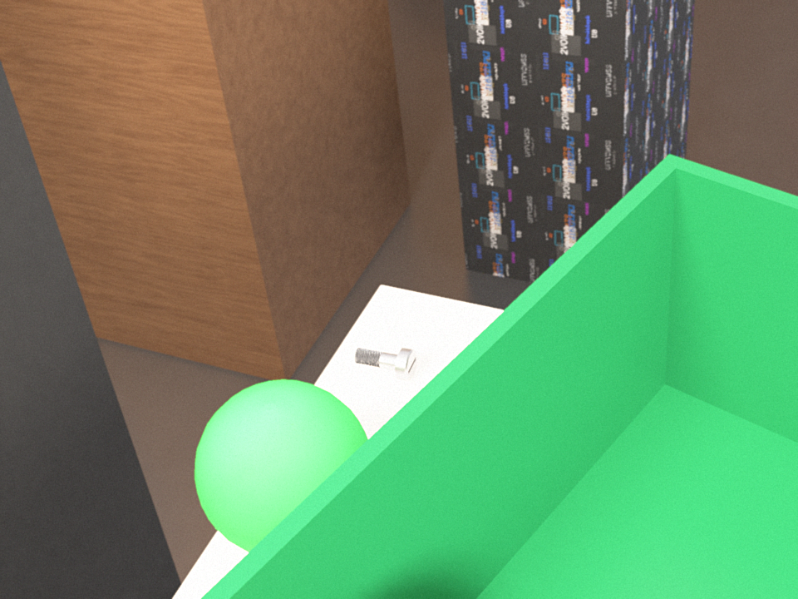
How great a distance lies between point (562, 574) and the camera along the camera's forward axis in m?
0.490

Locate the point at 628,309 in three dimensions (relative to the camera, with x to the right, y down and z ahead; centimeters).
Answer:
(9.1, 0.4, 50.0)

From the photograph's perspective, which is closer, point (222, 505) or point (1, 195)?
point (222, 505)

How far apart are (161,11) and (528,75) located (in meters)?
0.539

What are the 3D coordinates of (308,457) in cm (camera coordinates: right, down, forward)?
(-3.4, 5.9, 47.0)

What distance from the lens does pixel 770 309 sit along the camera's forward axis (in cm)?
49.7

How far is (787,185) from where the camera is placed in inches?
86.01

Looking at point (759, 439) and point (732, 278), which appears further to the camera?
point (759, 439)

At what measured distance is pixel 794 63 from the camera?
2.483 metres

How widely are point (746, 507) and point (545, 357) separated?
0.118m

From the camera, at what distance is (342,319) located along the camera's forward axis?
6.671 ft

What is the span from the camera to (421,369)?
59.0cm

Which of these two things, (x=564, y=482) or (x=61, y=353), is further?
(x=61, y=353)

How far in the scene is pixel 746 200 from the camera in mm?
474

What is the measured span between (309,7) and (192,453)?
0.662 metres

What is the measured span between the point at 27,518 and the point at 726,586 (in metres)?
0.454

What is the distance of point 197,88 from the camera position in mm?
1607
